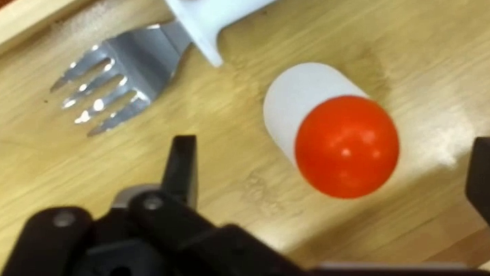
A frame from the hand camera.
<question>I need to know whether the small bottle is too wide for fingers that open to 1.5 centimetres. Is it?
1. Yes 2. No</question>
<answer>1. Yes</answer>
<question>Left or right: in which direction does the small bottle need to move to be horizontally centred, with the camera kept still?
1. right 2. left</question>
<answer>2. left</answer>
